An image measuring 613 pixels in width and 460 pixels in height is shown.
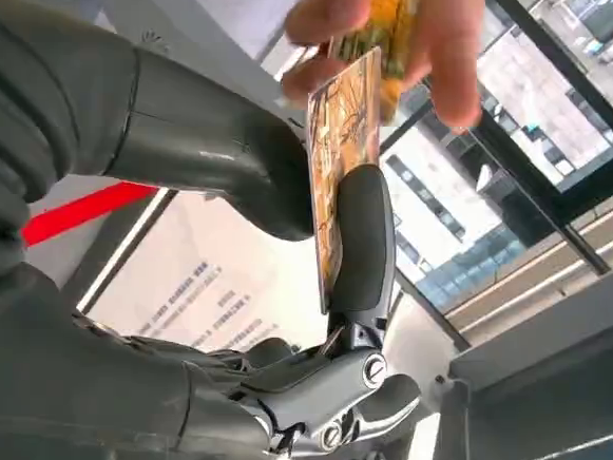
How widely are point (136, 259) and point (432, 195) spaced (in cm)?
236.9

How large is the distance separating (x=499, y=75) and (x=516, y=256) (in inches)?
56.95

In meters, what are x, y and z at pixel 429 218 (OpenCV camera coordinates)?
(1.013, -0.090, 3.696)

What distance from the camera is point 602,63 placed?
9.973 ft

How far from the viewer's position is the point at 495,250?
367.2 cm

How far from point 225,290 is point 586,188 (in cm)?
259.1

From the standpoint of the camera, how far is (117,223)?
342.1 cm

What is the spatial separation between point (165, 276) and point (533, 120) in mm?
2986

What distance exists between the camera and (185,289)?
3604 millimetres

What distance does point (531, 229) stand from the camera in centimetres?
352.3

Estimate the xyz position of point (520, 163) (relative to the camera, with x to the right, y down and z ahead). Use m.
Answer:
(1.424, -0.445, 2.962)

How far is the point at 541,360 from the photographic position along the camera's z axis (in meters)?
3.134

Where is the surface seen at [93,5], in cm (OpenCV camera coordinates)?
(-86.7, -91.5, 188.8)

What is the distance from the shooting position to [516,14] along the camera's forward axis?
2.761m

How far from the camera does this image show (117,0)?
1295 millimetres

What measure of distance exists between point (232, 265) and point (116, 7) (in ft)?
7.658

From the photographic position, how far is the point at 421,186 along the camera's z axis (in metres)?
3.609

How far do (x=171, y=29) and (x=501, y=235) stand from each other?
3.112 meters
